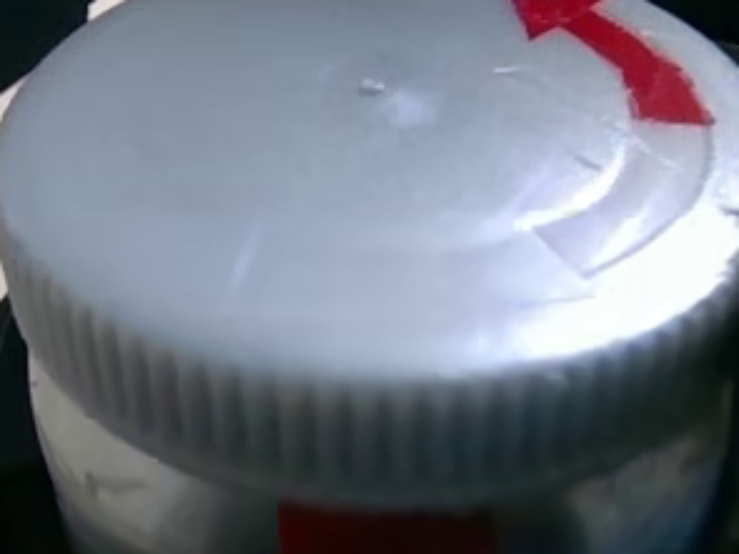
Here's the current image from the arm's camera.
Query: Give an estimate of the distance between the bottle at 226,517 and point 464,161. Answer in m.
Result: 0.030m
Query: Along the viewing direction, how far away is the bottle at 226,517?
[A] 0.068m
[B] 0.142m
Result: [A] 0.068m
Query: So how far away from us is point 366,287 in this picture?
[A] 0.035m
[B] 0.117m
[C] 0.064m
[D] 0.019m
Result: [C] 0.064m
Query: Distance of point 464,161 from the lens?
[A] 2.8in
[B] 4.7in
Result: [A] 2.8in
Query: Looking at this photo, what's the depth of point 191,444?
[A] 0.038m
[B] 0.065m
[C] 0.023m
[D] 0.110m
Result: [B] 0.065m
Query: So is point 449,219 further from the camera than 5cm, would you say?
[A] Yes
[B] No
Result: [A] Yes
